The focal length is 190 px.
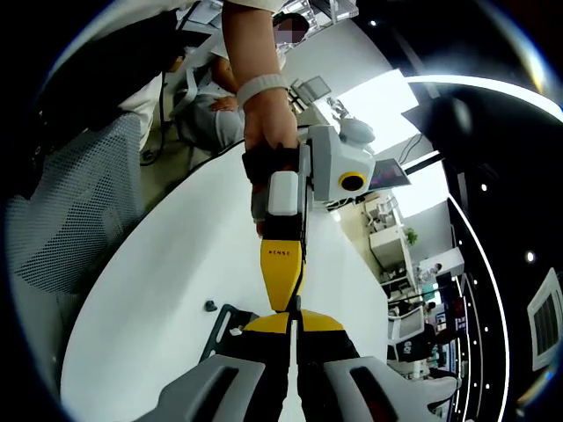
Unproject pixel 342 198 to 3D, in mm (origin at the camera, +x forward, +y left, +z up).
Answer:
(197, -57, 28)

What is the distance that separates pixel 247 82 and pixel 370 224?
198.88 inches

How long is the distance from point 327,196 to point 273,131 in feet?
0.293

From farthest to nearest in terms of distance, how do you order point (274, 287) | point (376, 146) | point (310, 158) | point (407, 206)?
point (407, 206) → point (376, 146) → point (310, 158) → point (274, 287)

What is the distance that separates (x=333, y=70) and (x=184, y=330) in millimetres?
4406

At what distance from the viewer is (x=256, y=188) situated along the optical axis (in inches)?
8.10

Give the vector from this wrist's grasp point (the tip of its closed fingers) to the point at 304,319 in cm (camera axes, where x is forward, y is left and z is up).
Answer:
(-3.0, -0.4, 0.8)

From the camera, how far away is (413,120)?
674 millimetres

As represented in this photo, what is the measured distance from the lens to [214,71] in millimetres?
639

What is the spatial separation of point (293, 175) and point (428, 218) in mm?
5758

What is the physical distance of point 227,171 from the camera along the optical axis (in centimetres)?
38.7

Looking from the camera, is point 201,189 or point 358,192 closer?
point 358,192

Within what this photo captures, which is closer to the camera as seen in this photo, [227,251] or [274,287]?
[274,287]

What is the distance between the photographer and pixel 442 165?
3444 mm

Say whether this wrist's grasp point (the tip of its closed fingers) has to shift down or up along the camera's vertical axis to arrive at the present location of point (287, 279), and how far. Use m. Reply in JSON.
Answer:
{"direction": "up", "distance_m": 0.026}

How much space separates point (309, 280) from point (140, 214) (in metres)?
0.413

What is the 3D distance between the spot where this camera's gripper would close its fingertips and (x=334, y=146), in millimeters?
136

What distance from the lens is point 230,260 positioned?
0.317 metres

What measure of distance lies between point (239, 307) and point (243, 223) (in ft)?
0.544

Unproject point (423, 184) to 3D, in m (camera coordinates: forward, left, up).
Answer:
(3.935, -3.519, 1.052)

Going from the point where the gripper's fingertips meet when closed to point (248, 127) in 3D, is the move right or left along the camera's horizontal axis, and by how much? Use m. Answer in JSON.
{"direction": "left", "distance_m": 0.049}

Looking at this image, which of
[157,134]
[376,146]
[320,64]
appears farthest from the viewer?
[376,146]

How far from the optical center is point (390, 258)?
4.029 m

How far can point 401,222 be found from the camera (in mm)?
4665

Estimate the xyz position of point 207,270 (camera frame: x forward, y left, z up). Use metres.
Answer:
(0.275, 0.134, -0.075)

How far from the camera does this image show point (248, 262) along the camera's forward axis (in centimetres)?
34.7

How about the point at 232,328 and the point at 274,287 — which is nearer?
the point at 274,287
